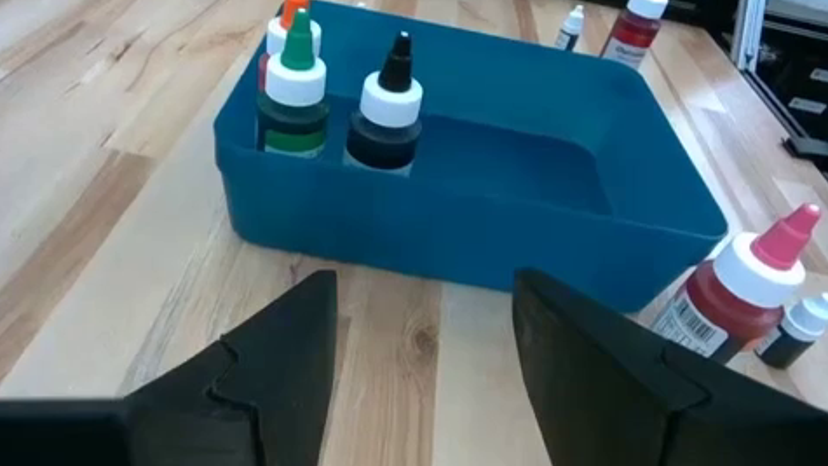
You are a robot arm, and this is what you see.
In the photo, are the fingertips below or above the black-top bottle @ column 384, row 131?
Below
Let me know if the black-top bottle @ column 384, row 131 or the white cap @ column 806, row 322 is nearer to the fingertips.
The black-top bottle
